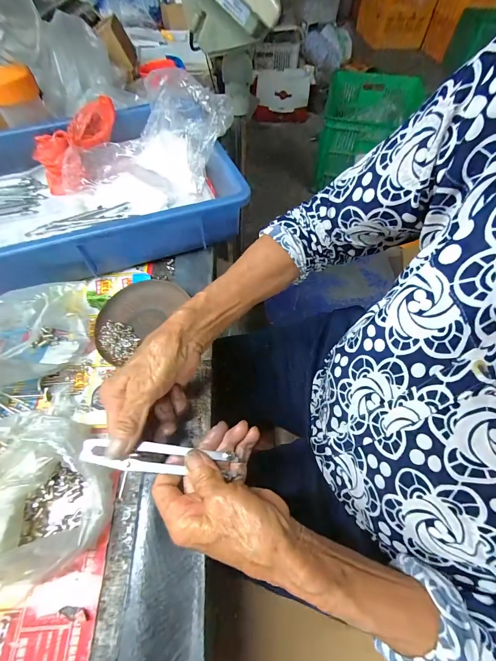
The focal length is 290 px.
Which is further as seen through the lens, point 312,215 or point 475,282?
point 312,215

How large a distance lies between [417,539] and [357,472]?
0.202 feet

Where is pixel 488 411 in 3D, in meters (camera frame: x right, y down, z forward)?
(0.132, 0.045, 0.161)

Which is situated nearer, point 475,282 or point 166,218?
point 475,282

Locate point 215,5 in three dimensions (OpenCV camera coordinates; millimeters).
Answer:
(-52, -517, 465)

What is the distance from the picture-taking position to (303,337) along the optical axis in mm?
513

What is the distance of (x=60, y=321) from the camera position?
0.347 meters

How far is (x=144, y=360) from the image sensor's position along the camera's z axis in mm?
226

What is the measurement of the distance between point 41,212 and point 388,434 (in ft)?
1.883

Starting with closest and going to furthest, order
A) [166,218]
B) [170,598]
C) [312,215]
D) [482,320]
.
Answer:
[482,320] < [170,598] < [312,215] < [166,218]

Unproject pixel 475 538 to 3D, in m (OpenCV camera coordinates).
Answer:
(0.142, 0.129, 0.182)

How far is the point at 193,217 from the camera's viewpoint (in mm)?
357

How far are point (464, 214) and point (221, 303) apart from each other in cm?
18.9

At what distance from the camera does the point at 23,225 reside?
0.455 m

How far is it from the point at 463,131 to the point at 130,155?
1.622 ft

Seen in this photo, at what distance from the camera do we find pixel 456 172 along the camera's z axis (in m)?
0.185

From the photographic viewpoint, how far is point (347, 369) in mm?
277

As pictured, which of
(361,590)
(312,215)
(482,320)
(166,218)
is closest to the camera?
(482,320)

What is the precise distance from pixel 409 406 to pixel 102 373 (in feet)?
0.980

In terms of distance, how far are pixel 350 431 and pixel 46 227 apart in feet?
1.636

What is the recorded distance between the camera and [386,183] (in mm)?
226

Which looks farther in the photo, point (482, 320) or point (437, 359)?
point (437, 359)

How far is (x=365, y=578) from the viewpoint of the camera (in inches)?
7.49
